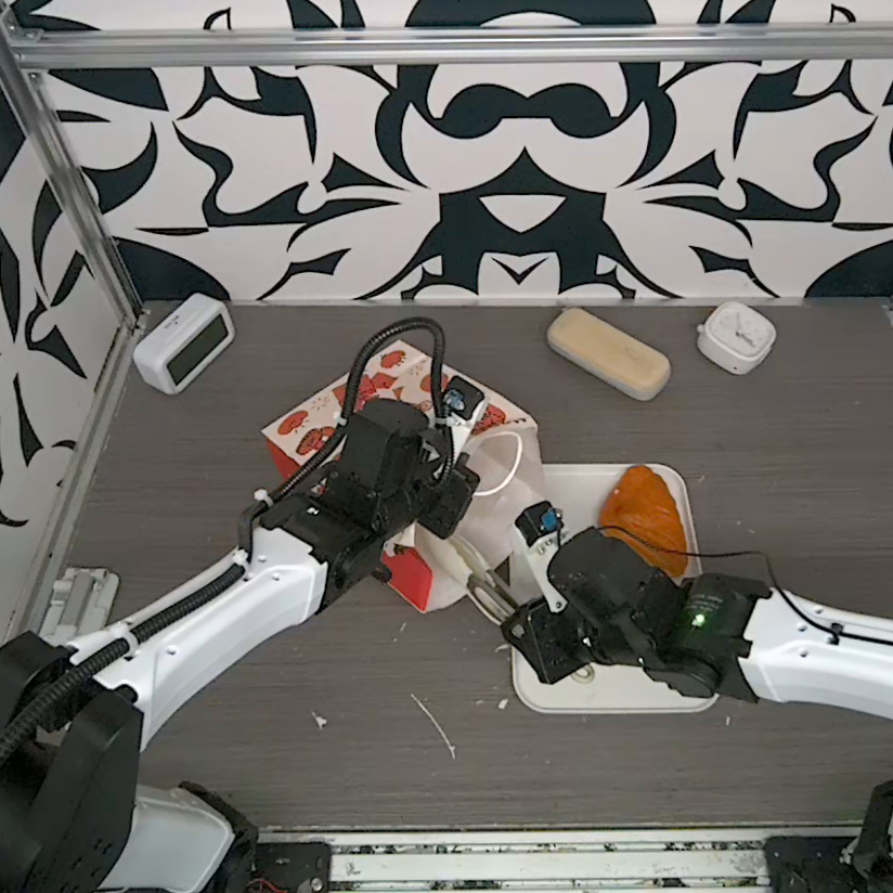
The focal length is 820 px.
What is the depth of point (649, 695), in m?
0.86
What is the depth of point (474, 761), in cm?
82.9
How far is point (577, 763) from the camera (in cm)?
82.2
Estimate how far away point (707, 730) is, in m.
0.84
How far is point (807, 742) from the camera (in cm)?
84.7
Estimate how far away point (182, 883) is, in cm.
60.9
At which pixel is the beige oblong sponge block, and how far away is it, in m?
(582, 339), 1.154 m
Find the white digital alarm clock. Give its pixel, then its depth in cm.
(179, 350), 108.5 cm
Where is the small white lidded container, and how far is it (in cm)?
(735, 336), 115.3 cm
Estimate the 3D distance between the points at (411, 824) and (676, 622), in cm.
37.1
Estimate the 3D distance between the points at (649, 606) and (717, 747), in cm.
32.6
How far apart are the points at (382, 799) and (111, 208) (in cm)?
84.7
